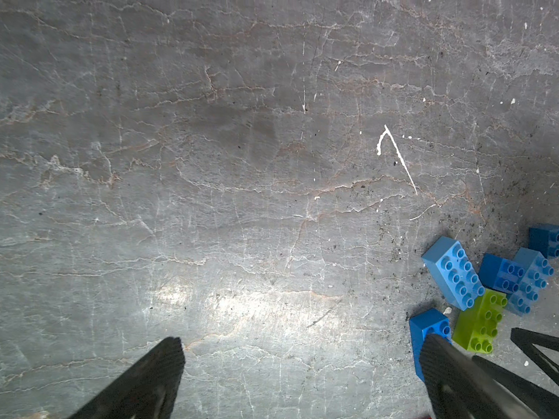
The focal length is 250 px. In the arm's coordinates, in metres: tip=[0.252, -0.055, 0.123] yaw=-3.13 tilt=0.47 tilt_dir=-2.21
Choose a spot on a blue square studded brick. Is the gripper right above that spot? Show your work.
Blue square studded brick: at (446, 260)
Spot straight below the gripper: (260, 264)
Error right in the image ≈ 0.169 m
Error up in the image ≈ -0.004 m
Image right, in the arm's axes = (cos(yaw), sin(yaw)) = (cos(-3.13), sin(-3.13)) = (-1.000, -0.012)
Image up, in the arm's axes = (-sin(yaw), cos(yaw)) = (0.012, -1.000)
Move = error right × image right + error up × image up = 0.169 × (-1.000, -0.012) + (-0.004) × (0.012, -1.000) = (-0.169, 0.002) m
Target = tip + move = (0.252, -0.055) + (-0.169, 0.002) = (0.083, -0.053) m
Distance to move = √((-0.169)² + 0.002²) = 0.169 m
Lined up (within 0.02 m)? 0.169 ≥ 0.02, so no
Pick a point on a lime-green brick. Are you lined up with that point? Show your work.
Lime-green brick: at (476, 327)
Spot straight below the gripper: (260, 264)
Error right in the image ≈ 0.219 m
Error up in the image ≈ -0.078 m
Image right, in the arm's axes = (cos(yaw), sin(yaw)) = (cos(-3.13), sin(-3.13)) = (-1.000, -0.012)
Image up, in the arm's axes = (-sin(yaw), cos(yaw)) = (0.012, -1.000)
Move = error right × image right + error up × image up = 0.219 × (-1.000, -0.012) + (-0.078) × (0.012, -1.000) = (-0.220, 0.075) m
Target = tip + move = (0.252, -0.055) + (-0.220, 0.075) = (0.032, 0.020) m
Distance to move = √((-0.220)² + 0.075²) = 0.232 m
Lined up (within 0.02 m)? 0.232 ≥ 0.02, so no
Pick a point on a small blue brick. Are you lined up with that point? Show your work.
Small blue brick: at (550, 236)
Spot straight below the gripper: (260, 264)
Error right in the image ≈ 0.316 m
Error up in the image ≈ 0.006 m
Image right, in the arm's axes = (cos(yaw), sin(yaw)) = (cos(-3.13), sin(-3.13)) = (-1.000, -0.012)
Image up, in the arm's axes = (-sin(yaw), cos(yaw)) = (0.012, -1.000)
Move = error right × image right + error up × image up = 0.316 × (-1.000, -0.012) + 0.006 × (0.012, -1.000) = (-0.316, -0.010) m
Target = tip + move = (0.252, -0.055) + (-0.316, -0.010) = (-0.064, -0.065) m
Distance to move = √((-0.316)² + (-0.010)²) = 0.316 m
Lined up (within 0.02 m)? 0.316 ≥ 0.02, so no
